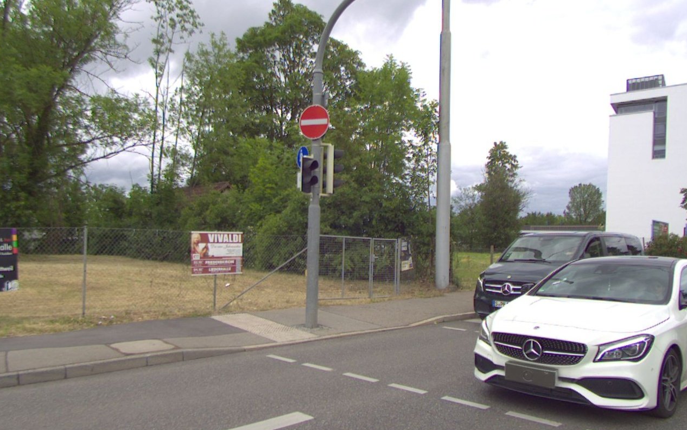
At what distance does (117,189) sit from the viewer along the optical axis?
32.5 metres

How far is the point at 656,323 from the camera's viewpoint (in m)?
5.04

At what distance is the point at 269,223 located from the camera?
17540 millimetres

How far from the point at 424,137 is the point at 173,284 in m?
8.19

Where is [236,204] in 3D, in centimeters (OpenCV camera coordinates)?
(-444, -42, 2229)

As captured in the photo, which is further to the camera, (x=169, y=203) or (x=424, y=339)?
(x=169, y=203)

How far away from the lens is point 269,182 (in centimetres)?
2036

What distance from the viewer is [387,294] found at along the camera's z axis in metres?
14.1

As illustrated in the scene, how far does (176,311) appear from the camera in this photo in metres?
10.0

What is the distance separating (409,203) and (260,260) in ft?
18.2

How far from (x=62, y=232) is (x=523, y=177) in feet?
201

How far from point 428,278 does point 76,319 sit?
10.1 m

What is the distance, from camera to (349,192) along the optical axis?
53.6ft

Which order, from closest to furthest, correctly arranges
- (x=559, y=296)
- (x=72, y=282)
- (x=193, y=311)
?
(x=559, y=296) → (x=193, y=311) → (x=72, y=282)

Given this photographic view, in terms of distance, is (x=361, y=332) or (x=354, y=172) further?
(x=354, y=172)

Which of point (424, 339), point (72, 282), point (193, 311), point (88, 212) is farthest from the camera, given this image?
point (88, 212)

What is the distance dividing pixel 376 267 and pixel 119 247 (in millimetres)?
16875

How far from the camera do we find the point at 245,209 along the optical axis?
21.2 meters

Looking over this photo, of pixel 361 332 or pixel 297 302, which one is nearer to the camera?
pixel 361 332

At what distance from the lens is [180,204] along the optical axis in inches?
945

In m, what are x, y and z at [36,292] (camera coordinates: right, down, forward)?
(-7.07, 1.71, 11.92)

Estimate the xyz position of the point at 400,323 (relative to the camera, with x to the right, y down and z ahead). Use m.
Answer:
(1.11, 2.04, 10.56)

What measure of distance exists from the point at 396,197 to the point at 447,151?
6.26 feet
